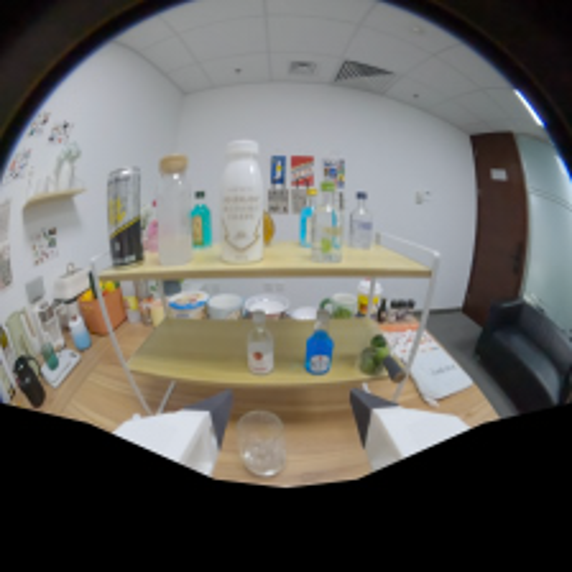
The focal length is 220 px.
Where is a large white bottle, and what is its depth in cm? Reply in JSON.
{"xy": [241, 203], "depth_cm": 23.1}
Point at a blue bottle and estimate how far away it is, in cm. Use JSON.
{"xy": [320, 351], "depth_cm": 30.1}
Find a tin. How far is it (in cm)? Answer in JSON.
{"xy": [123, 218], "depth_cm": 22.9}
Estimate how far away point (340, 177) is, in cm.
183.7
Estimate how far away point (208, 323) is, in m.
0.46
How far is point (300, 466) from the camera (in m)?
0.29
